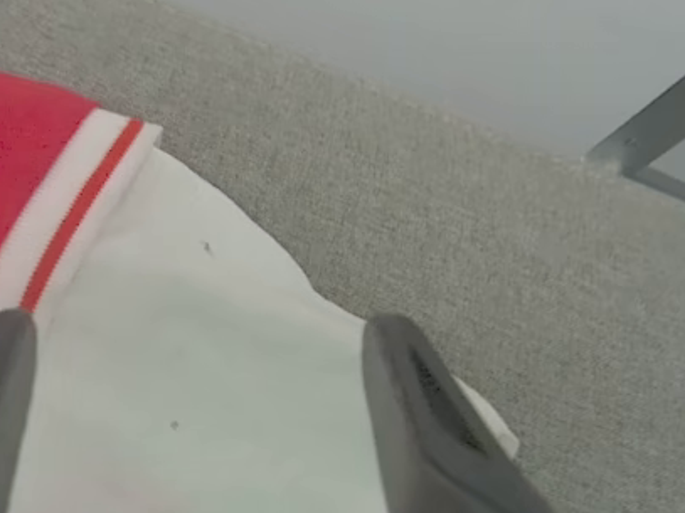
Is the surface at 231,261 more remote from the camera than the surface at 537,224? (yes/no)
Answer: no
Find out if the surface at 116,454 is farther than 0.092 m from the camera
(yes/no)
Answer: yes
What is the Euclidean distance between the surface at 295,207 and the surface at 621,486? Tell me briefly.
Answer: Approximately 0.123 m.
Depth to the surface at 406,192, please. Tell me briefly.
Answer: It's 0.279 m away.
what depth is the surface at 308,14 at
Tell me briefly.
Answer: Close to 0.448 m.
the depth at the surface at 621,486? Tell me briefly.
Answer: 0.263 m, roughly.
Along the viewing direction, how far away is the surface at 295,207? Tell me briefly.
Answer: Estimated at 0.260 m.
